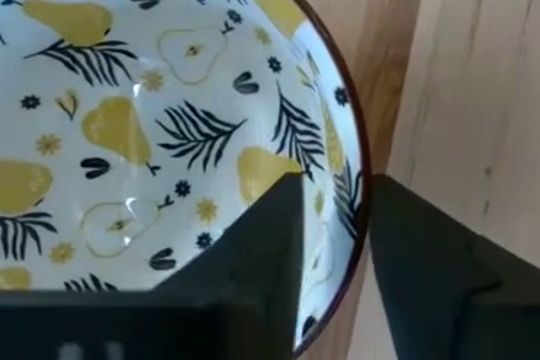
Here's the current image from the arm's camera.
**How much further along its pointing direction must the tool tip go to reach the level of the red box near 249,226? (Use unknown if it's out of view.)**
unknown

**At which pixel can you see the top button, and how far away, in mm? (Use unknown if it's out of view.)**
unknown

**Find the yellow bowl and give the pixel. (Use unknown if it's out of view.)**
144,128

